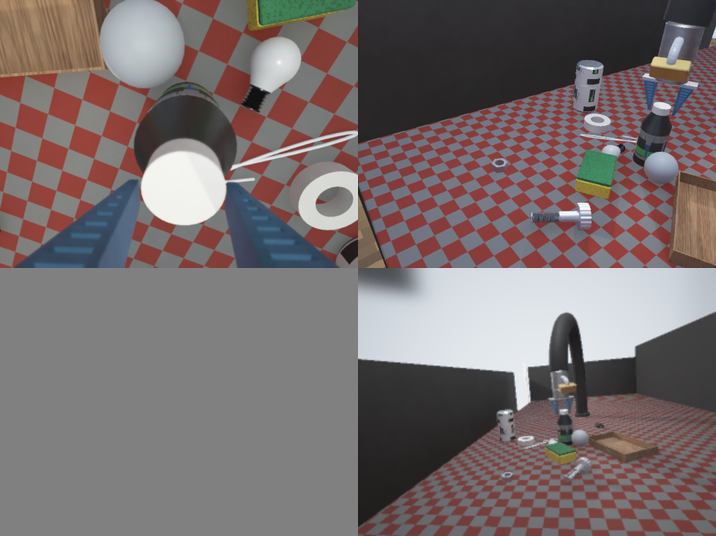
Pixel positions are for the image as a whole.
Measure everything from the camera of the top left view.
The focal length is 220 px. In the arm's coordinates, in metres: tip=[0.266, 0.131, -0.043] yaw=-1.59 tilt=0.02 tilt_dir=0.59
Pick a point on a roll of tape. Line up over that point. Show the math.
Roll of tape: at (317, 183)
Going straight down, the gripper lands at: (183, 162)
Error right in the picture ≈ 0.115 m
Error up in the picture ≈ -0.043 m
Picture right, in the arm's axes = (cos(yaw), sin(yaw)) = (cos(-1.59), sin(-1.59)) = (-0.019, -1.000)
Picture up, in the arm's axes = (-sin(yaw), cos(yaw)) = (1.000, -0.019)
Move = error right × picture right + error up × picture up = 0.115 × (-0.019, -1.000) + (-0.043) × (1.000, -0.019) = (-0.045, -0.114) m
New position = tip + move = (0.266, 0.131) + (-0.045, -0.114) = (0.221, 0.017) m
Distance to move = √((-0.045)² + (-0.114)²) = 0.123 m
Lined up before moving (within 0.02 m)? 0.123 ≥ 0.02, so no
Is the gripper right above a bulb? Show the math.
Bulb: at (270, 69)
Going straight down, the gripper lands at: (183, 162)
Error right in the picture ≈ 0.057 m
Error up in the picture ≈ 0.051 m
Picture right, in the arm's axes = (cos(yaw), sin(yaw)) = (cos(-1.59), sin(-1.59)) = (-0.019, -1.000)
Picture up, in the arm's axes = (-sin(yaw), cos(yaw)) = (1.000, -0.019)
Move = error right × picture right + error up × picture up = 0.057 × (-0.019, -1.000) + 0.051 × (1.000, -0.019) = (0.050, -0.058) m
New position = tip + move = (0.266, 0.131) + (0.050, -0.058) = (0.316, 0.073) m
Distance to move = √(0.050² + (-0.058)²) = 0.077 m
Lined up (within 0.02 m)? 0.077 ≥ 0.02, so no
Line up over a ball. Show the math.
Ball: at (142, 43)
Going straight down, the gripper lands at: (183, 162)
Error right in the picture ≈ -0.025 m
Error up in the picture ≈ 0.066 m
Picture right, in the arm's axes = (cos(yaw), sin(yaw)) = (cos(-1.59), sin(-1.59)) = (-0.019, -1.000)
Picture up, in the arm's axes = (-sin(yaw), cos(yaw)) = (1.000, -0.019)
Move = error right × picture right + error up × picture up = -0.025 × (-0.019, -1.000) + 0.066 × (1.000, -0.019) = (0.066, 0.024) m
New position = tip + move = (0.266, 0.131) + (0.066, 0.024) = (0.332, 0.155) m
Distance to move = √(0.066² + 0.024²) = 0.070 m
Lined up before moving (within 0.02 m)? 0.070 ≥ 0.02, so no
